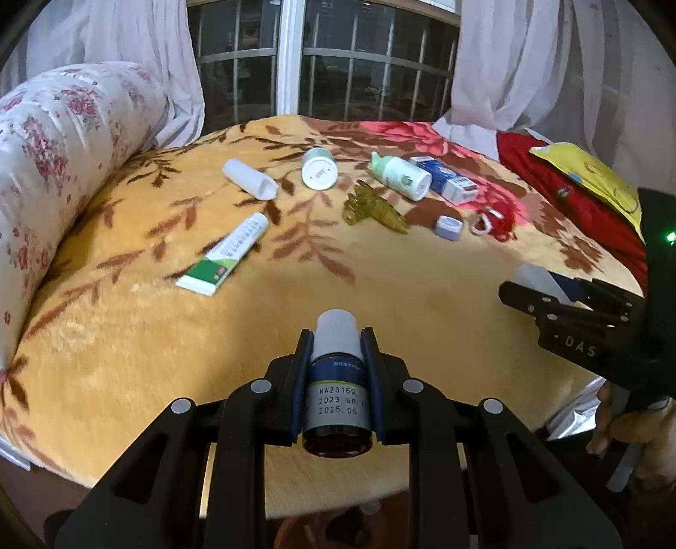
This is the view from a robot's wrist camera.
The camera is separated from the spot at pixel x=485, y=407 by 2.5 inches.
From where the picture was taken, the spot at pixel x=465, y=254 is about 10.8 inches away.
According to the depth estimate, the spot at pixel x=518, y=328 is 6.6 inches from the camera.
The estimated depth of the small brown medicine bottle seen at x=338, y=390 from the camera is 3.2 inches.
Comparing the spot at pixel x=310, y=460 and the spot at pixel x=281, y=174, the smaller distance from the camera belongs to the spot at pixel x=310, y=460.
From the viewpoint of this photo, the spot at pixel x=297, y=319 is 6.7 inches away.
